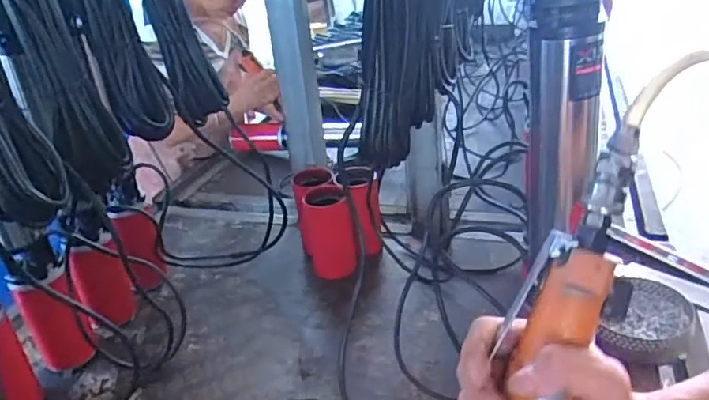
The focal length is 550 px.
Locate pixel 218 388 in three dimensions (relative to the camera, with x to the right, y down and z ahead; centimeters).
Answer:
(-19.4, 26.8, 78.6)

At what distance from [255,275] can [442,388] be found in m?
0.434

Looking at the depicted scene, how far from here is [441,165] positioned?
98.4cm

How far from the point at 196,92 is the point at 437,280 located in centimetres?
48.1

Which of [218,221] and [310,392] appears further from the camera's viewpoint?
[218,221]

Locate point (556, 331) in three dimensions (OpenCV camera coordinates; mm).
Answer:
(114, 75, 313)

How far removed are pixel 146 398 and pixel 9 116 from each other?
1.496ft

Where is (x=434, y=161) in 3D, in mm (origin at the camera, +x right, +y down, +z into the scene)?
(144, -69, 995)

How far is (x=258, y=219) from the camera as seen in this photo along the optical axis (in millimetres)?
1200

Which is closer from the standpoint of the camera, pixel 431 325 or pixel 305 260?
pixel 431 325

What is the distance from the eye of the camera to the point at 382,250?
100.1cm

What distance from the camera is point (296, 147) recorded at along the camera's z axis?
108.7cm

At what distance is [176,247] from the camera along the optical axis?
3.797 ft

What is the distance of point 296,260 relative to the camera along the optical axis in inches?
40.84

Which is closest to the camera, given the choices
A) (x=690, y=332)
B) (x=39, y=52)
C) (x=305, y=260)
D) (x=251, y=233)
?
(x=39, y=52)

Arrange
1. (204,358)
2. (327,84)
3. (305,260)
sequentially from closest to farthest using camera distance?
(204,358) < (305,260) < (327,84)

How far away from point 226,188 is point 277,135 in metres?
0.237

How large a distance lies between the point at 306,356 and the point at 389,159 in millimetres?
381

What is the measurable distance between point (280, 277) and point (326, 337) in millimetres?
201

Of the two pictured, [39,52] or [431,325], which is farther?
[431,325]

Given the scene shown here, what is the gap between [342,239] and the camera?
935 mm

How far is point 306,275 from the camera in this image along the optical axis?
3.257 feet

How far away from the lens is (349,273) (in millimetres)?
964
